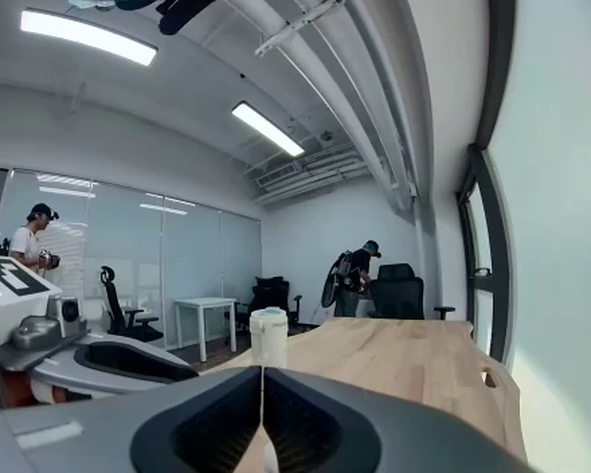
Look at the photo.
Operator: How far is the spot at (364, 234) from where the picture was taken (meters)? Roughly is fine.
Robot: 3.5 m
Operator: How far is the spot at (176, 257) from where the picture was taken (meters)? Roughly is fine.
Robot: 2.8 m
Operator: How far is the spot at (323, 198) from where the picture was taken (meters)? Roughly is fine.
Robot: 4.0 m
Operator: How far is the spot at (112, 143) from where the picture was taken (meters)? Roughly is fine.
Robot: 2.1 m
